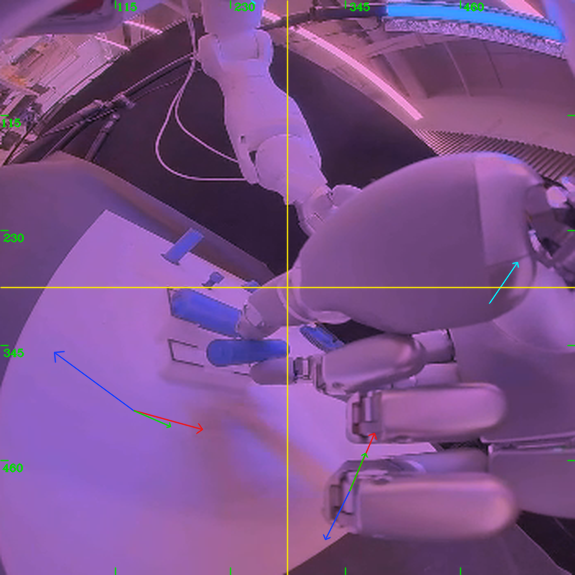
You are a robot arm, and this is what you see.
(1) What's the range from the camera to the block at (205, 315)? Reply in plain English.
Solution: I'd say 0.158 m.
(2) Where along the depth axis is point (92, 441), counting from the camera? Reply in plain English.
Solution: I'd estimate 0.062 m.
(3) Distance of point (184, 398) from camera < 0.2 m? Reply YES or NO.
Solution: YES.
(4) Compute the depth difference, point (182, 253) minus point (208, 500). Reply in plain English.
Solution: 0.193 m more distance.
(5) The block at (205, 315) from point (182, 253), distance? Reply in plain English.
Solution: I'd say 0.127 m.
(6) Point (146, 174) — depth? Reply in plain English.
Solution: The depth is 0.622 m.
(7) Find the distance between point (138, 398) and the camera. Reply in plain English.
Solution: Its depth is about 0.093 m.
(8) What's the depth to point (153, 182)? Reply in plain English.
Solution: I'd estimate 0.638 m.
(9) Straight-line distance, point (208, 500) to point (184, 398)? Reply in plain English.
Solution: Around 0.057 m.
